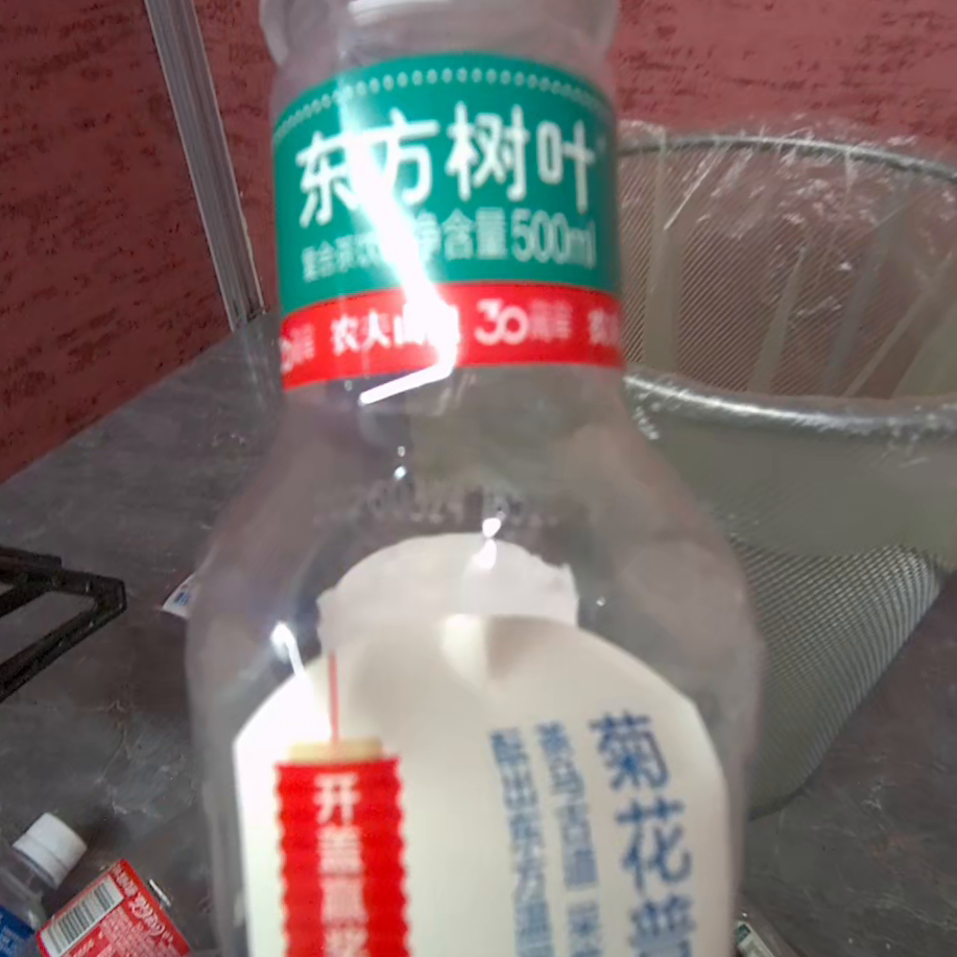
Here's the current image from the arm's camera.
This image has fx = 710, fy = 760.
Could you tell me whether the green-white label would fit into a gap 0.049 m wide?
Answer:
Yep
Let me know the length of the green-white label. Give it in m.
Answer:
0.036 m
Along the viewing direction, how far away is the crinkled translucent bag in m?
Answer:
0.357 m
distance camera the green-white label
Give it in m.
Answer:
0.068 m
